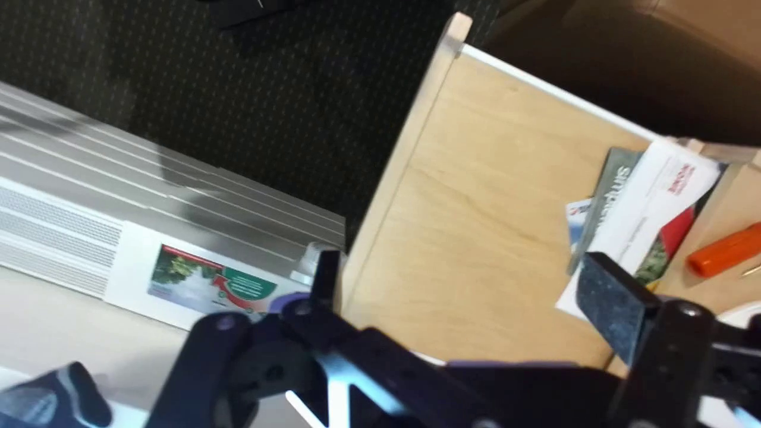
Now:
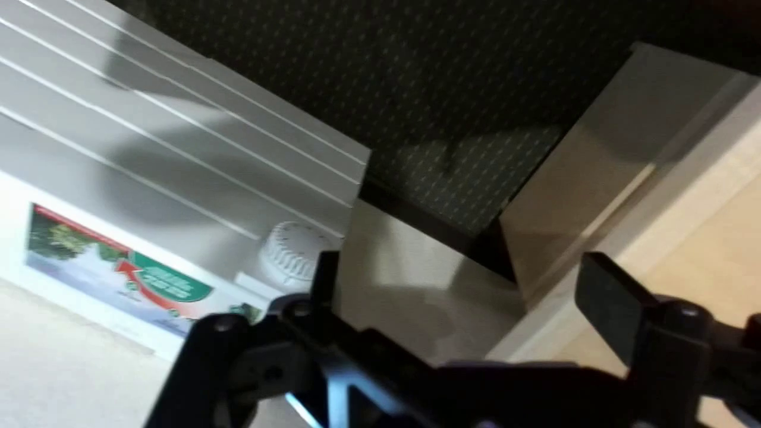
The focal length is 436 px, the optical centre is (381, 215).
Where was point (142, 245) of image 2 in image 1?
[230, 262]
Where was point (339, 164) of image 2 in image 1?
[326, 224]
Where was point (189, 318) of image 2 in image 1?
[259, 313]
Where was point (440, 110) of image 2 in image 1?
hidden
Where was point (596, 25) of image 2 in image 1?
hidden
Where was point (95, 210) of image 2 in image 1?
[199, 244]
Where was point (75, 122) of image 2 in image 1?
[163, 204]
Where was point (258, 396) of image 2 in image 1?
on the gripper
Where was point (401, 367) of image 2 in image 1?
on the gripper
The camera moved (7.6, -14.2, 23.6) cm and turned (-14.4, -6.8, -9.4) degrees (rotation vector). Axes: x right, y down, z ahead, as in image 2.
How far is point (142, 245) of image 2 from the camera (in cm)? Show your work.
Same point in image 1: (230, 262)
Lens distortion: small
With the camera's turn undone = (230, 262) rotated by (14.4, 6.8, 9.4) degrees = (288, 132)
Shift in x = 288 - 142 = 146 px
Pixels from centre = 288 - 381 = -93 px
Depth = (focal length * move right - pixels from centre * move ahead) / shift = (436 * 7.6 - (-93) * 23.6) / 146 = (3313.6 - (-2194.8)) / 146 = 5508.4 / 146 = 37.7 cm
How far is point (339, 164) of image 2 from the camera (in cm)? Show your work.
Same point in image 1: (326, 224)
Lens distortion: small
With the camera's turn undone = (326, 224) rotated by (14.4, 6.8, 9.4) degrees = (386, 108)
Shift in y = 108 - 164 = -56 px
Pixels from centre = 108 - 215 = -107 px
Depth = (focal length * move down - pixels from centre * move ahead) / shift = (436 * (-14.2) - (-107) * 23.6) / (-56) = (-6191.2 - (-2525.2)) / (-56) = -3666 / (-56) = 65.5 cm
